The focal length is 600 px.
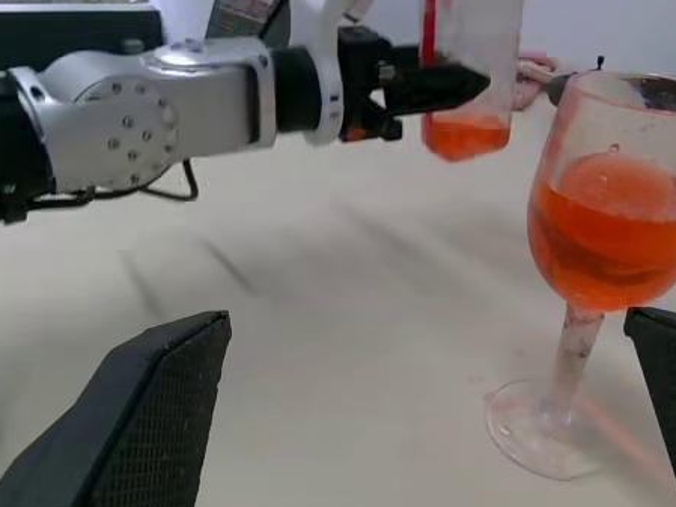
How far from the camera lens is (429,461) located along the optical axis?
0.274 metres

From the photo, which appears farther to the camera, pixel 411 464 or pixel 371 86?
pixel 371 86

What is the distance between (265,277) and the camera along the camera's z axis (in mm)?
404

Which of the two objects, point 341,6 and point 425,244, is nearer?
point 341,6

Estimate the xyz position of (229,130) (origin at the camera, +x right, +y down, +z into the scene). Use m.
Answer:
(-0.060, -0.068, 0.335)

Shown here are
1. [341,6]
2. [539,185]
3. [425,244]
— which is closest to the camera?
[539,185]

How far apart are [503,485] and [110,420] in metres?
0.239

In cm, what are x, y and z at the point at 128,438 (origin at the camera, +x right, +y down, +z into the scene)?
(-2.3, 2.0, 6.6)

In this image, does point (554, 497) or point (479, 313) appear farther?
point (479, 313)

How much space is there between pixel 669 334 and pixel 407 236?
0.377 meters

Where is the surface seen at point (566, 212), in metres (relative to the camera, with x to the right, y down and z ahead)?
(0.089, -0.016, 0.227)

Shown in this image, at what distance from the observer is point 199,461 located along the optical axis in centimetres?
8.7

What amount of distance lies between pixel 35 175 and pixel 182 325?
9.08 inches

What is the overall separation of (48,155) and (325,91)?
14.7 centimetres

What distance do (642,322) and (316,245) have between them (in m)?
0.356

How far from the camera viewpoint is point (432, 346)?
347mm

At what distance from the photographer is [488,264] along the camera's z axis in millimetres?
431

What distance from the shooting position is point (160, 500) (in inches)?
2.85

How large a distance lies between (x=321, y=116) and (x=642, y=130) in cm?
18.9

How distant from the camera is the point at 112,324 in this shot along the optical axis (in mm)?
351

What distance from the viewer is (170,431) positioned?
0.250 feet

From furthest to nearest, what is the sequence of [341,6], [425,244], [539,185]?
[425,244] → [341,6] → [539,185]

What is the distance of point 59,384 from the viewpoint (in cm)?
30.6
